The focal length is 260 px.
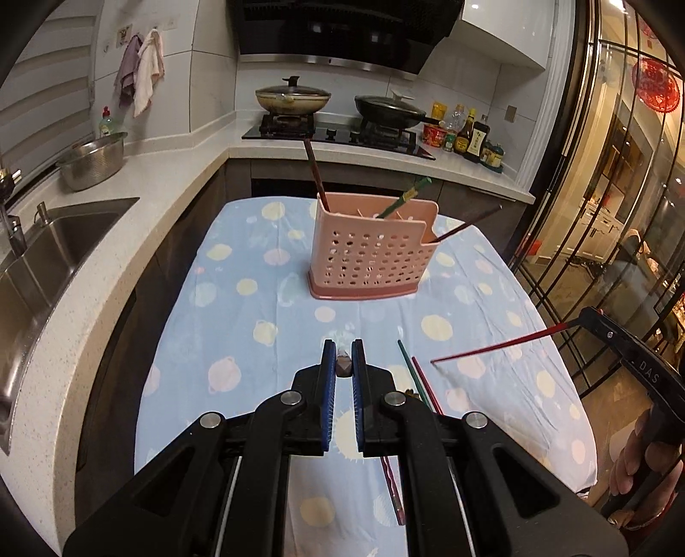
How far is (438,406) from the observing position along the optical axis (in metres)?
0.288

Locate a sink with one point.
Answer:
(47,249)

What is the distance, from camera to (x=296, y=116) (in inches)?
37.71

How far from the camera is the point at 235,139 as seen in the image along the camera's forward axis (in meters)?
0.805

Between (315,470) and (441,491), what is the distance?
24.0cm

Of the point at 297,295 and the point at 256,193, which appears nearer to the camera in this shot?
the point at 297,295

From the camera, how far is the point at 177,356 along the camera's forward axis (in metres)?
0.277

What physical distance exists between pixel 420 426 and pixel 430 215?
14.94 inches

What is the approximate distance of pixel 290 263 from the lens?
439mm

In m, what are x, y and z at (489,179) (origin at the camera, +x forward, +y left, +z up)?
(0.950, -0.625, 0.422)

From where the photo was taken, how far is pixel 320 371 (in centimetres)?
9.4

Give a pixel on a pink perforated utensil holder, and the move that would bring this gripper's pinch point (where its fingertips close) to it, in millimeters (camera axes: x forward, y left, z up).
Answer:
(371,253), offset (219, -38, 68)

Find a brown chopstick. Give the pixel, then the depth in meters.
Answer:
(343, 367), 0.122 meters

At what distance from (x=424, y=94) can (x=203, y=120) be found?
3.692ft

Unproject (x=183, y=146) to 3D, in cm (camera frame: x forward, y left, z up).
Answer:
(69.1, 54.0, 44.6)

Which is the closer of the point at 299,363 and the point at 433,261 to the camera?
the point at 299,363

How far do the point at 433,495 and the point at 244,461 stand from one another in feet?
0.141

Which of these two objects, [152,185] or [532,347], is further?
[152,185]

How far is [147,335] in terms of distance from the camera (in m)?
0.371

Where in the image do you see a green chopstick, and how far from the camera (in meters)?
[413,373], 0.322 meters

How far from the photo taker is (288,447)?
62 millimetres
